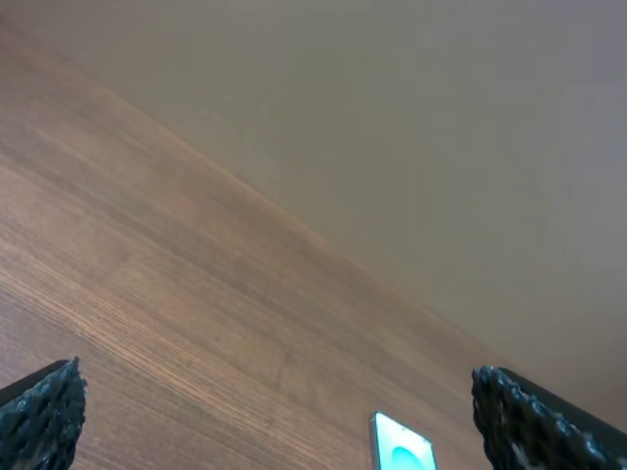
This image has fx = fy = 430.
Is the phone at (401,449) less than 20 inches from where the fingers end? yes
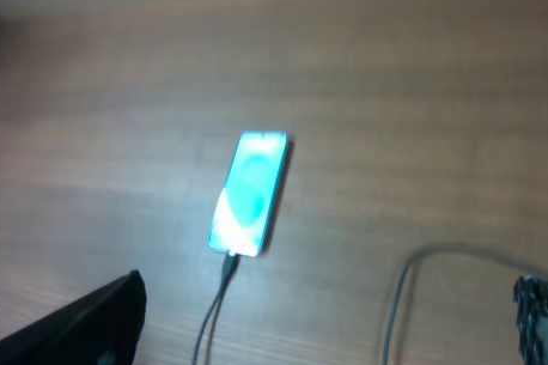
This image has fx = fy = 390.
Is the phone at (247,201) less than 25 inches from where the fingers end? yes
